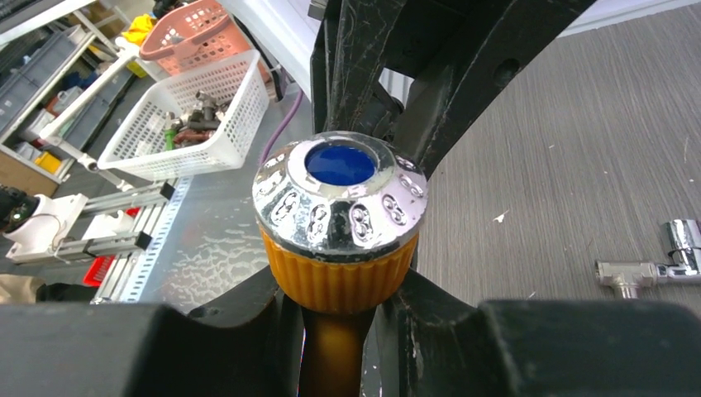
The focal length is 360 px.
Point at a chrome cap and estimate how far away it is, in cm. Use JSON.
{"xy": [341, 222], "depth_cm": 6.8}
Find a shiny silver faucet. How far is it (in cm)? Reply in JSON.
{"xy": [627, 276], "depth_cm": 32.9}
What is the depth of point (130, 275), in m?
0.653
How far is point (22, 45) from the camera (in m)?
3.312
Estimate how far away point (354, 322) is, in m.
0.094
